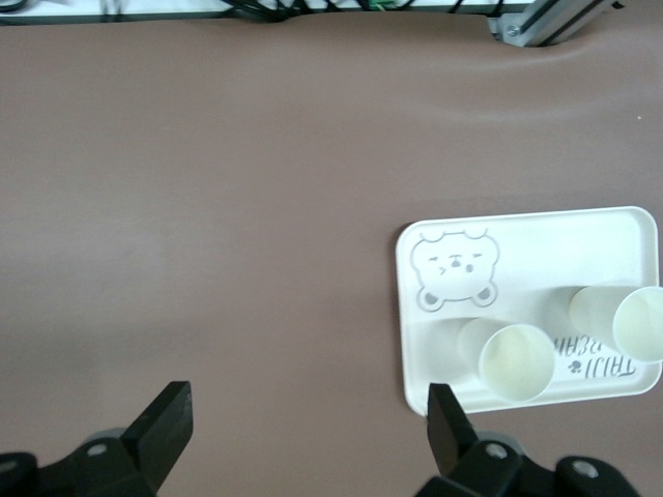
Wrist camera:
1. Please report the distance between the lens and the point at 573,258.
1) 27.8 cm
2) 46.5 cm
2
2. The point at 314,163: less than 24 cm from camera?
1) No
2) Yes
1
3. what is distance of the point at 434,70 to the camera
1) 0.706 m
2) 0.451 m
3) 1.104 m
2
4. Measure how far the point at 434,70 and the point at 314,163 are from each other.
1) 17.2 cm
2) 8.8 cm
1
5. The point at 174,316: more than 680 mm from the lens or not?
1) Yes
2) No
2
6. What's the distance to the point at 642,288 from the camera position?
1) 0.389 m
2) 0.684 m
1
